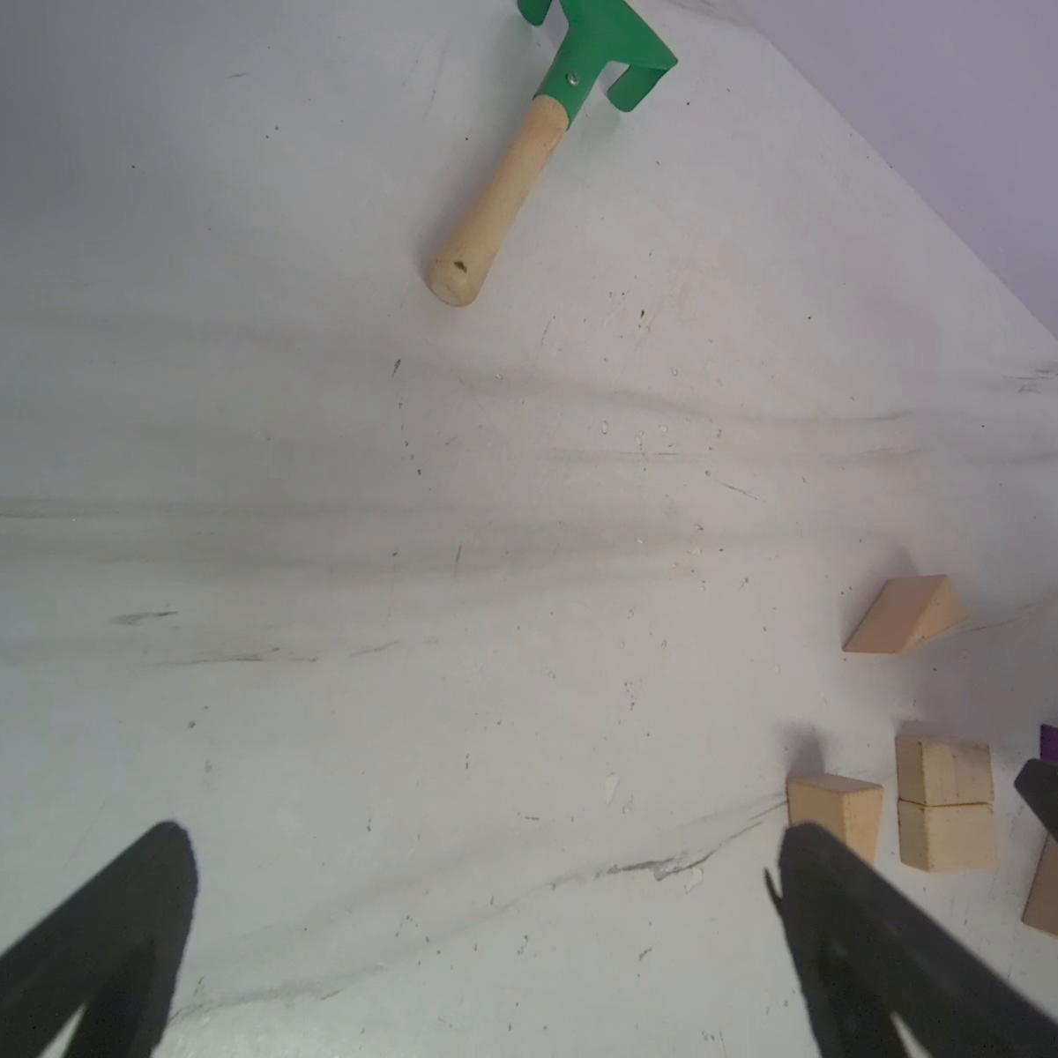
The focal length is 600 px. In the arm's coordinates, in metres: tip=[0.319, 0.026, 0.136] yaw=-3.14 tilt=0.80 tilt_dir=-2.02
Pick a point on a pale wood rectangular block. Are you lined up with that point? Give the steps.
Pale wood rectangular block: at (944, 835)
Where the gripper would land if lowered straight down: (347, 761)
Offset right in the picture ≈ 0.298 m
Offset up in the picture ≈ -0.047 m
Picture right, in the arm's axes = (cos(yaw), sin(yaw)) = (cos(-3.14), sin(-3.14)) = (-1.000, -0.002)
Picture up, in the arm's axes = (-sin(yaw), cos(yaw)) = (0.002, -1.000)
Move = offset right * picture right + offset up * picture up = 0.298 * (-1.000, -0.002) + (-0.047) * (0.002, -1.000) = (-0.298, 0.046) m
Target = tip + move = (0.319, 0.026) + (-0.298, 0.046) = (0.021, 0.072) m
Distance to move = sqrt((-0.298)^2 + 0.046^2) = 0.302 m
Lined up (within 0.02 m)? 0.302 >= 0.02, so no
